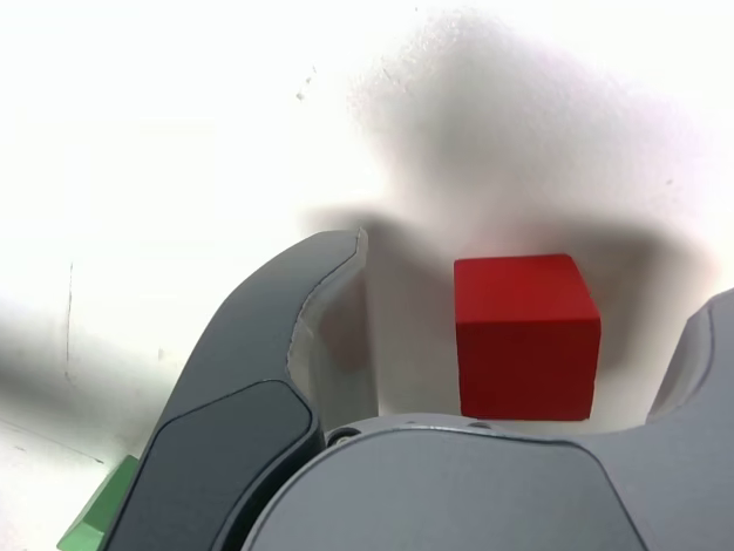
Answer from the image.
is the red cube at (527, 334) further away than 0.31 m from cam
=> No
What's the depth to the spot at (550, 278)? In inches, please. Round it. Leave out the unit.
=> 6
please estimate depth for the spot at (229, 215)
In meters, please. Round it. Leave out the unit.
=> 0.17
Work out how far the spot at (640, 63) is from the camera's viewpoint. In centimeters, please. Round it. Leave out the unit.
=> 13
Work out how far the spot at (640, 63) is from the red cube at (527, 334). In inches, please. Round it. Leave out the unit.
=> 3
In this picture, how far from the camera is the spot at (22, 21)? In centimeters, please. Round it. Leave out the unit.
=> 15
